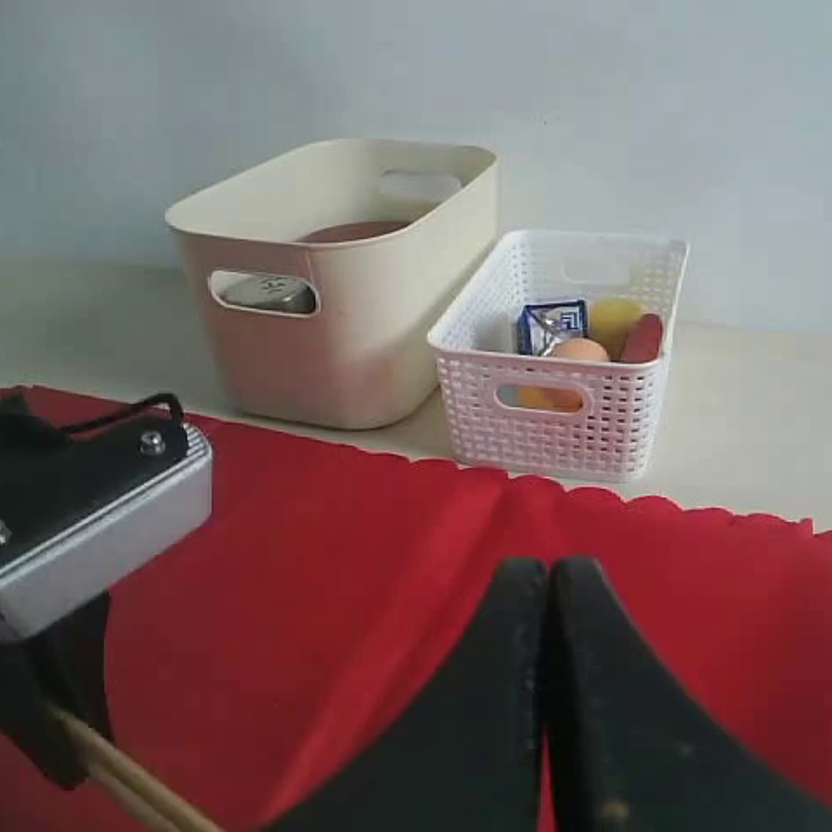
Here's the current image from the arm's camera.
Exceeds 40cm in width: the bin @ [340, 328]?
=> nope
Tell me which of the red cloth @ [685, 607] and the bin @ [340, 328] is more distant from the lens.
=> bin
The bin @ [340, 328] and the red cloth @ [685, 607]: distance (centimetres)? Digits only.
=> 27.4
